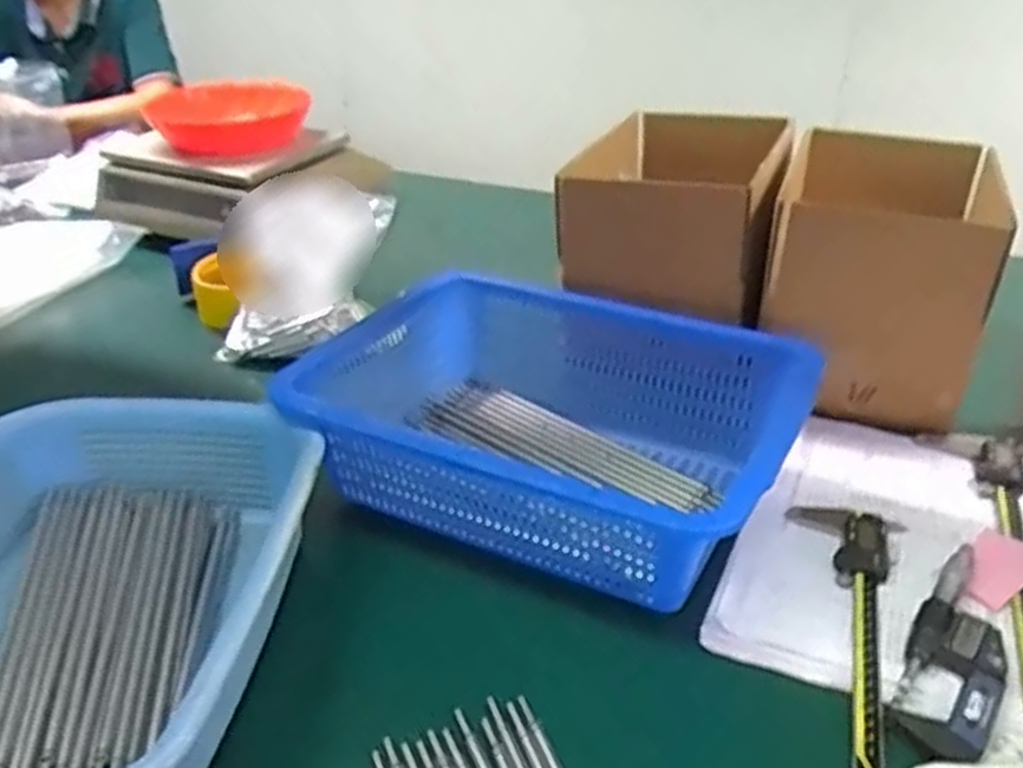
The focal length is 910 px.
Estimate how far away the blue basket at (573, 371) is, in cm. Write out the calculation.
Opposite edges: (305, 353), (751, 514)
Physical span ≈ 36.4 cm
Apparent span = √((751 − 305)² + (514 − 353)²) = 474 px
Depth = focal length × physical span / apparent span = 910 × 36.4 / 474 = 69.9 cm
